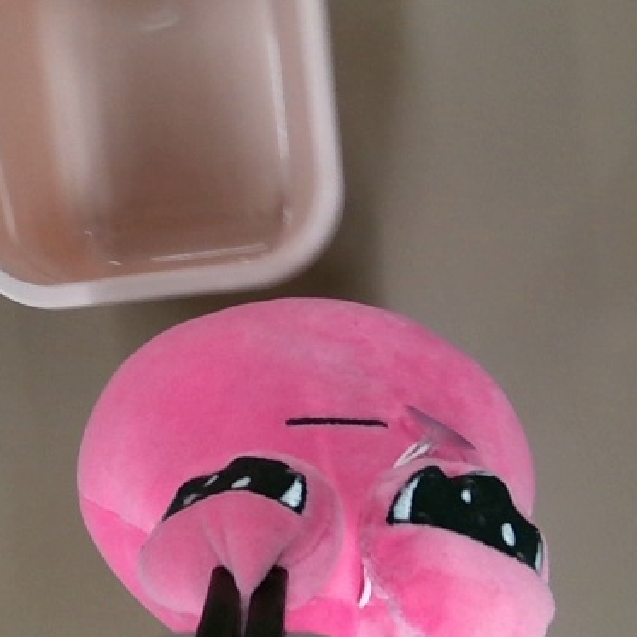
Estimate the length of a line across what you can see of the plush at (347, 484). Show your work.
Real size ≈ 16.2 cm
Endpoints: (79, 484), (531, 484)
Size in pixels = 531 - 79 = 452 px
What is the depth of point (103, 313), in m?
0.547
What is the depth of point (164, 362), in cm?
23.9
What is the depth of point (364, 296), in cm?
54.1
